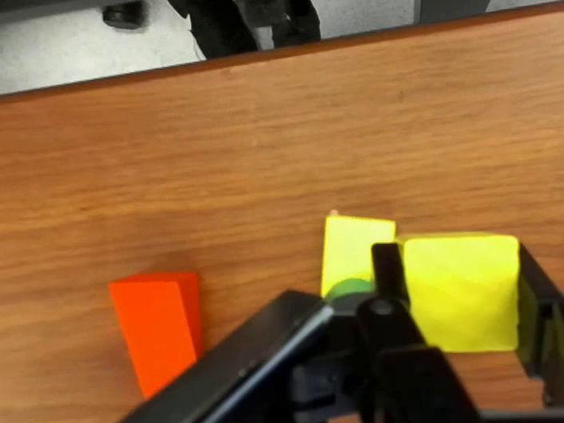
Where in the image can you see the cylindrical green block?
[351, 289]

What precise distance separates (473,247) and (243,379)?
0.259 feet

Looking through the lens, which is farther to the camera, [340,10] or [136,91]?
[340,10]

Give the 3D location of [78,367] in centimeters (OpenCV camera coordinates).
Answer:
(-9.6, 7.5, 29.4)

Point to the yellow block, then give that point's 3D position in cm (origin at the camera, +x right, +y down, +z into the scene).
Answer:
[461, 296], at (4.9, 2.3, 15.3)

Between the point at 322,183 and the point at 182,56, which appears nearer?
the point at 322,183

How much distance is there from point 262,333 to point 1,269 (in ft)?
0.737

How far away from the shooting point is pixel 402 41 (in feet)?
0.818

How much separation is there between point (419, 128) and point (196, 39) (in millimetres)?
811

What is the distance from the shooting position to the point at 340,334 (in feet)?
0.416

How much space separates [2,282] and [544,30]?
0.275 metres

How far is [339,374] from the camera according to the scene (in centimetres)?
12.1

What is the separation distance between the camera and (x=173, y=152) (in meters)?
0.277

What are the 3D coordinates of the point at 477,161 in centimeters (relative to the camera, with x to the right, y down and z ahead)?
(8.5, -2.2, 24.5)

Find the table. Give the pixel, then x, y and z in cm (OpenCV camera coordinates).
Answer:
[166,153], at (-5.2, -2.7, 27.8)

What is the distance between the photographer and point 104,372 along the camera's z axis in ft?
0.955

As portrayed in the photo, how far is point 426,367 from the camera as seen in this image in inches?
3.73

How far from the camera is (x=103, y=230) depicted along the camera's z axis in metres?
0.287

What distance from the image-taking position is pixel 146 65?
109.5 centimetres

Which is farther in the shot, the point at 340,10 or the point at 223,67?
the point at 340,10
